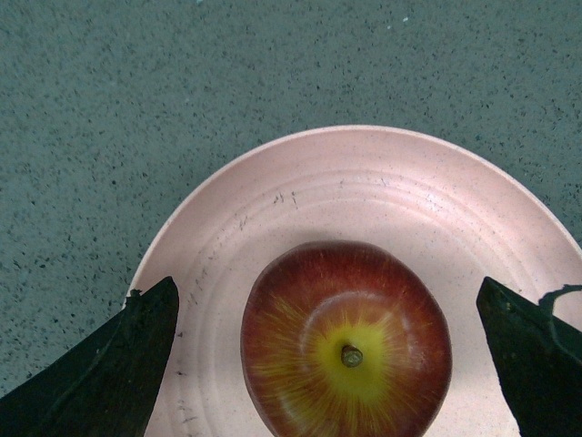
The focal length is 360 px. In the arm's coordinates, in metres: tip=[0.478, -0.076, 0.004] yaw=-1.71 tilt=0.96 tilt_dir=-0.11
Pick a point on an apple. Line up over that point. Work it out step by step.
Apple: pixel (346, 341)
Spot straight below the gripper: (324, 300)
Error right in the picture ≈ 0.007 m
Error up in the picture ≈ -0.012 m
Picture right, in the arm's axes = (cos(yaw), sin(yaw)) = (cos(-1.71), sin(-1.71)) = (-0.139, -0.990)
Picture up, in the arm's axes = (-sin(yaw), cos(yaw)) = (0.990, -0.139)
Move = error right * picture right + error up * picture up = 0.007 * (-0.139, -0.990) + (-0.012) * (0.990, -0.139) = (-0.013, -0.005) m
Target = tip + move = (0.478, -0.076) + (-0.013, -0.005) = (0.465, -0.081) m
Length of the move = sqrt((-0.013)^2 + (-0.005)^2) = 0.014 m
Lined up already (within 0.02 m)? 0.014 < 0.02, so yes
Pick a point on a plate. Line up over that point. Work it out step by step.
Plate: pixel (364, 191)
Spot straight below the gripper: (324, 300)
Error right in the picture ≈ 0.027 m
Error up in the picture ≈ 0.071 m
Picture right, in the arm's axes = (cos(yaw), sin(yaw)) = (cos(-1.71), sin(-1.71)) = (-0.139, -0.990)
Picture up, in the arm's axes = (-sin(yaw), cos(yaw)) = (0.990, -0.139)
Move = error right * picture right + error up * picture up = 0.027 * (-0.139, -0.990) + 0.071 * (0.990, -0.139) = (0.067, -0.037) m
Target = tip + move = (0.478, -0.076) + (0.067, -0.037) = (0.545, -0.113) m
Length of the move = sqrt(0.067^2 + (-0.037)^2) = 0.077 m
Lined up already (within 0.02 m)? 0.077 >= 0.02, so no
